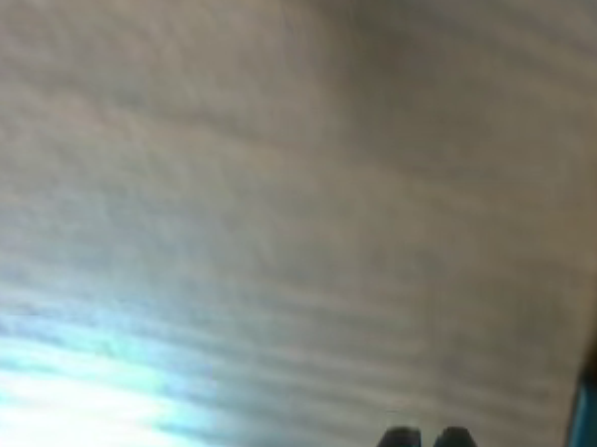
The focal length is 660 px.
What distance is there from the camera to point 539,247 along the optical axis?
0.256 metres

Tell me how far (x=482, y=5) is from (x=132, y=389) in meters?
0.194

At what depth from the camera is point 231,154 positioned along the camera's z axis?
0.247m

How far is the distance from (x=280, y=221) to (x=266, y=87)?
0.161 feet

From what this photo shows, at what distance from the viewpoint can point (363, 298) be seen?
0.253m

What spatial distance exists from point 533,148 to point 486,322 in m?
0.073

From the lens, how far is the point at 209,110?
0.245 meters

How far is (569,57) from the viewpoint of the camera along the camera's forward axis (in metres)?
0.252

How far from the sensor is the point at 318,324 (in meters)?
0.253

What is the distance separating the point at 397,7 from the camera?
0.247 metres

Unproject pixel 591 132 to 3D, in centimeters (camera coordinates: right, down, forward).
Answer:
(12.0, -3.8, 25.4)

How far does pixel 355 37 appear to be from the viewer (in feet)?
0.809

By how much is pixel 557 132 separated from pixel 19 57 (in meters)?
0.197

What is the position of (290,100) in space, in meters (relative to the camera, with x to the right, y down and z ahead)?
(-0.002, -0.045, 0.247)

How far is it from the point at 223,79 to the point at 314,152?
4.1 cm

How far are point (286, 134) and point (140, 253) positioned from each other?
0.219 feet

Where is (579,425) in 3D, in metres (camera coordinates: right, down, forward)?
(0.119, 0.086, 0.262)

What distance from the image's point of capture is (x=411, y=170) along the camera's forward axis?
0.824 ft
